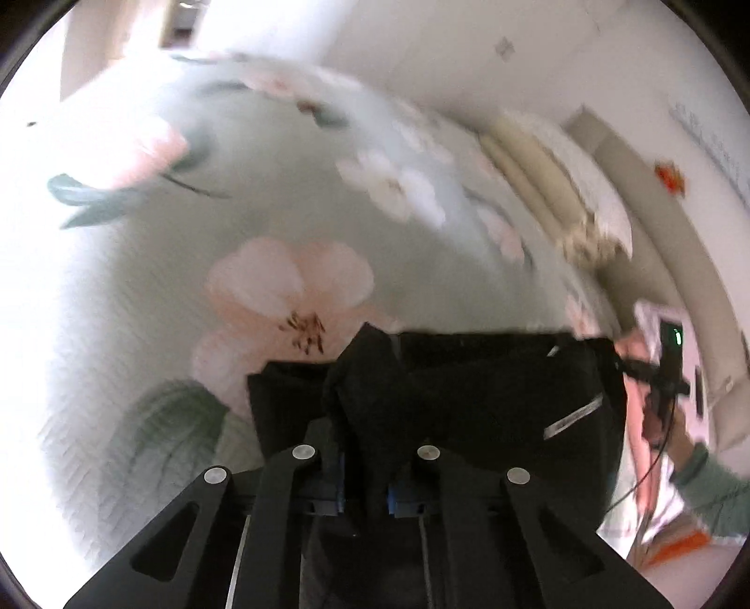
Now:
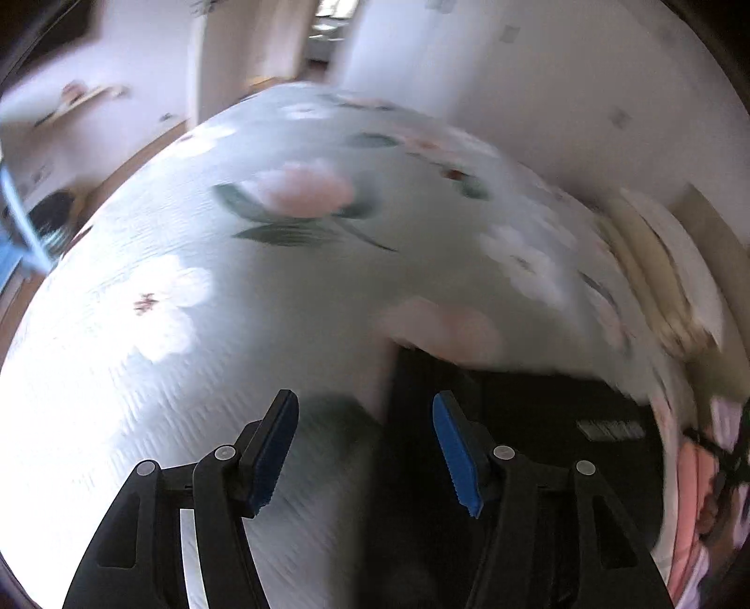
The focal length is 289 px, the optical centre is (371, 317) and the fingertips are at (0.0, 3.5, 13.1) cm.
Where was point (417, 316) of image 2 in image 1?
[259, 262]
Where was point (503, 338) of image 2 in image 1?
[375, 272]
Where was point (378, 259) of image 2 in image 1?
[214, 208]
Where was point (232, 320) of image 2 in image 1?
[60, 325]
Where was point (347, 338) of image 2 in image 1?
[176, 309]
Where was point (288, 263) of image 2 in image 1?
[113, 240]
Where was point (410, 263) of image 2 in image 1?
[251, 205]
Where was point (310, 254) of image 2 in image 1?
[135, 223]
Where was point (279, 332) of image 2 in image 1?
[105, 325]
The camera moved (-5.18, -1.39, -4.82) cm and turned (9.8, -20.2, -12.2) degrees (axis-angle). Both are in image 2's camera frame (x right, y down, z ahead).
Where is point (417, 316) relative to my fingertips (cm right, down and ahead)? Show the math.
Same point in image 1: (259, 262)
Lens distortion: too large to triangulate
Estimated depth ≈ 31.5 cm
Right of the camera = (x - centre x) × depth / focal length = (417 - 371) × 31.5 / 289 = 5.0 cm
Down from the camera = (y - centre y) × depth / focal length = (316 - 317) × 31.5 / 289 = -0.1 cm
Offset = (right, down, depth) - fingertips = (5.0, -0.1, 31.5) - (0.0, 3.5, 13.1) = (5.0, -3.6, 18.4) cm
Would the fingertips close on that exact spot? no
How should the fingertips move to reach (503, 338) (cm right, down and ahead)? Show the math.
Same point in image 1: (375, 272)
Lens distortion: too large to triangulate
Estimated depth ≈ 34.0 cm
Right of the camera ≈ 16.8 cm
Down from the camera ≈ 2.8 cm
Offset = (right, down, depth) - fingertips = (16.8, 2.8, 34.0) - (0.0, 3.5, 13.1) = (16.8, -0.7, 20.9) cm
Would the fingertips close on that exact spot? no
